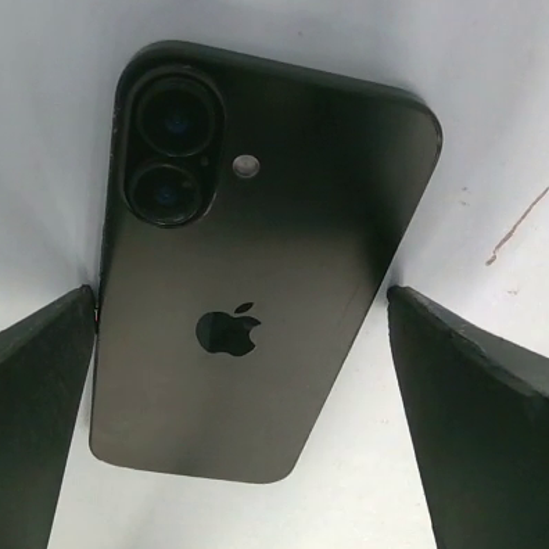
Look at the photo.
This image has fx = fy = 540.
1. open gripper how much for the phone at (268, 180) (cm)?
7.0
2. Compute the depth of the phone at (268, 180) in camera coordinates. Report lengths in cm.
11.8
